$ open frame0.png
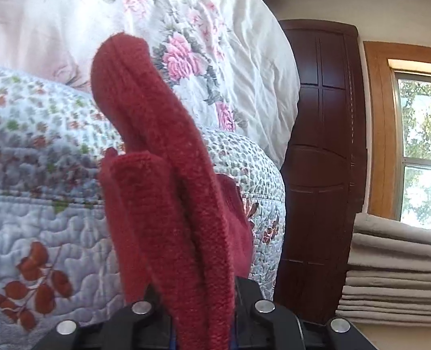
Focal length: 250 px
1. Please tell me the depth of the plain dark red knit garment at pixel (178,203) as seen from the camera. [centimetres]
8.7 centimeters
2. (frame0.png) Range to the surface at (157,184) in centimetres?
8.5 centimeters
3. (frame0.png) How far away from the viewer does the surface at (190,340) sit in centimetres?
7.1 centimeters
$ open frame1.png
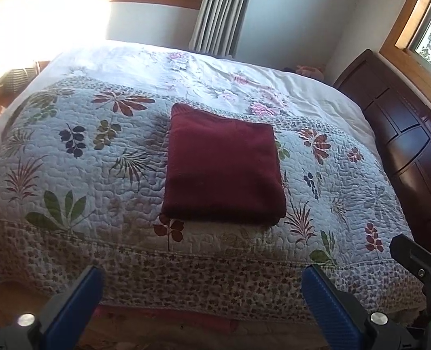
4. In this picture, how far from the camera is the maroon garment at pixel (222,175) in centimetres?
47.7 centimeters
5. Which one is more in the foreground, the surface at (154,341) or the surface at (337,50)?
The surface at (154,341)
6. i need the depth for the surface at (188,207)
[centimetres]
44.4 centimeters
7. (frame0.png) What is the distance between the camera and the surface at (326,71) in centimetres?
115.0 centimeters
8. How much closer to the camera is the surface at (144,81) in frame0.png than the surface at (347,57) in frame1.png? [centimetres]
170.0 centimeters
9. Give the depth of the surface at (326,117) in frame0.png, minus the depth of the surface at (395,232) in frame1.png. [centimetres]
52.5 centimeters
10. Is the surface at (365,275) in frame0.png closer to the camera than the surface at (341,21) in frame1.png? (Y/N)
Y
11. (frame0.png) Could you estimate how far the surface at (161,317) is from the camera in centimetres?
7.4 centimeters
